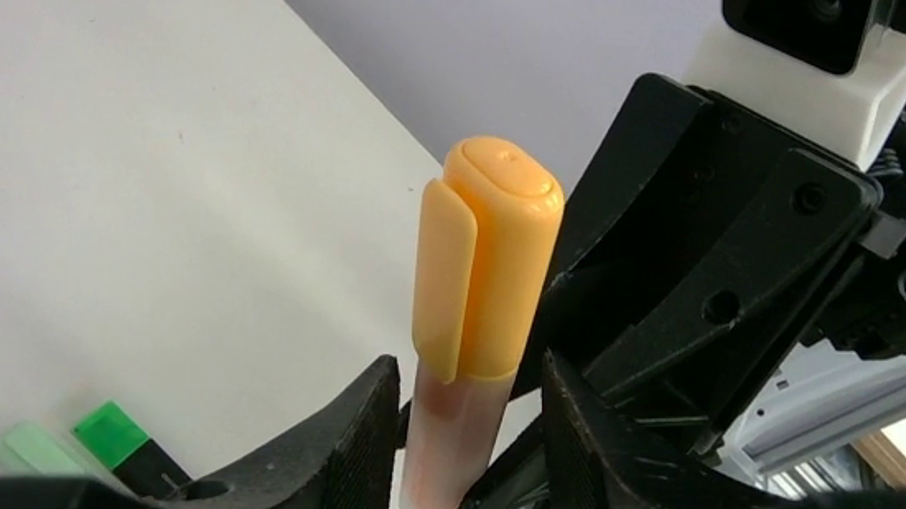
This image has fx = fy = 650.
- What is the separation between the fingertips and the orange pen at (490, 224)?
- 5.7 cm
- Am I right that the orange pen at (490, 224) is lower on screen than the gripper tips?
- no
